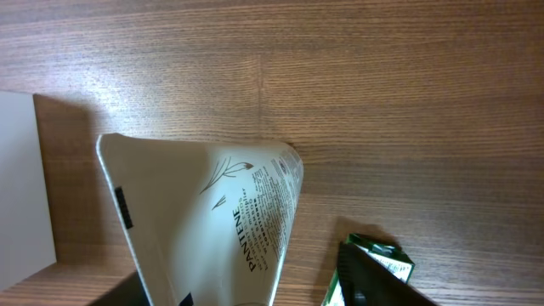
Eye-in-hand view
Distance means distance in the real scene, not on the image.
How far is point 178,137 away from point 184,122?

Roughly 1.5cm in a straight line.

Give the depth of point 469,123 relative to the camera.

Approximately 23.5cm.

Give me the depth of point 457,248.

24.6cm, roughly.

Is point 178,137 less than 20cm out from the lens?

No.

Pick the nearer of point 25,207 and point 434,24.

Point 434,24, it seems.

What depth does the camera see point 184,122 at?

Around 26.9cm.

Guess how far point 383,102 is from the lens.

The camera is 24.3cm from point 383,102.

Tell me how far it is between point 25,207 and point 457,248.

They're about 41.4cm apart.

